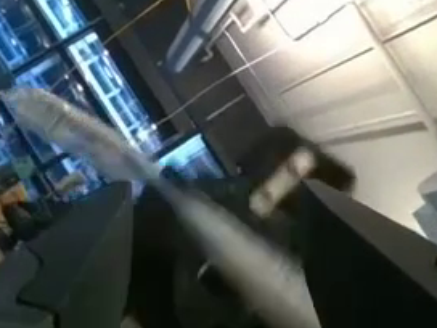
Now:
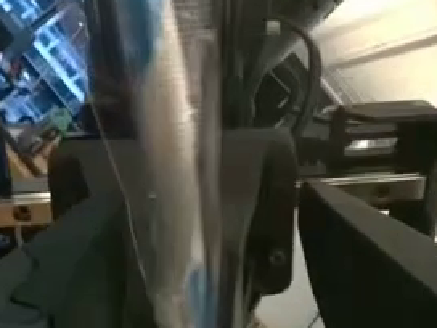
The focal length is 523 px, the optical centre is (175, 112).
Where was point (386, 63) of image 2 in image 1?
[360, 146]
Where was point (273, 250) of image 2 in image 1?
moved
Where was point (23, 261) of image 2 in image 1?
on the gripper
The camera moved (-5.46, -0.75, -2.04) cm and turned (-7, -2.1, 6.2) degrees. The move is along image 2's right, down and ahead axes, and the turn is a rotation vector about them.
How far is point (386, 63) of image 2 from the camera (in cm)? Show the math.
In image 1: (360, 146)
Lens distortion: small
Corrected for the turn = (360, 146) rotated by (7, 2.1, -6.2) degrees = (381, 61)
Disparity in x = 381 − 386 = -5 px, too small to triangulate
Estimated depth ≈ 396.4 cm
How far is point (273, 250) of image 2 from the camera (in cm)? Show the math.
In image 1: it moved, so can't triangulate
Estimated depth ≈ 15.8 cm
